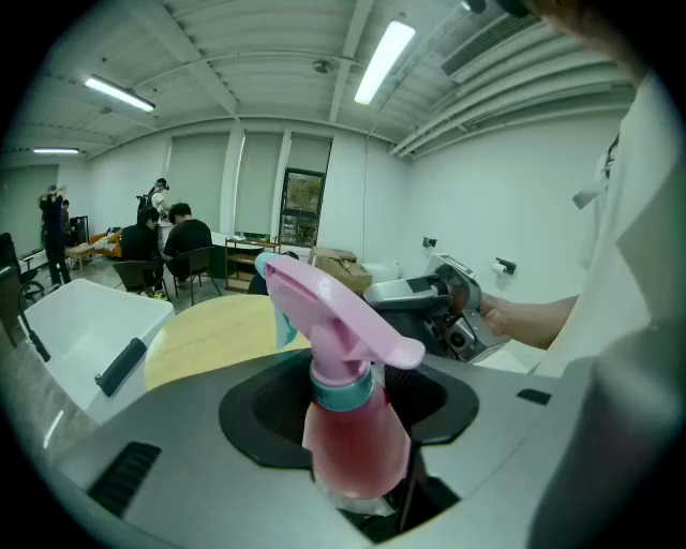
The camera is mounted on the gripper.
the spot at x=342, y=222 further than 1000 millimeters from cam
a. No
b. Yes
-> b. Yes
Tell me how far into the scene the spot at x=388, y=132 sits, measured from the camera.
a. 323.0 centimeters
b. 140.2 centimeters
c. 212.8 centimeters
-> c. 212.8 centimeters
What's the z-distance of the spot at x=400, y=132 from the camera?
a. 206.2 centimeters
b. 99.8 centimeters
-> a. 206.2 centimeters
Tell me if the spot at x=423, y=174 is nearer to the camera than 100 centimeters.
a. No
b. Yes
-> a. No
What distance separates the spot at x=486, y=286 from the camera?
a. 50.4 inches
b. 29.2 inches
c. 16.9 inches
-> a. 50.4 inches
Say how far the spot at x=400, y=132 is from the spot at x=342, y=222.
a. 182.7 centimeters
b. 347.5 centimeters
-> a. 182.7 centimeters
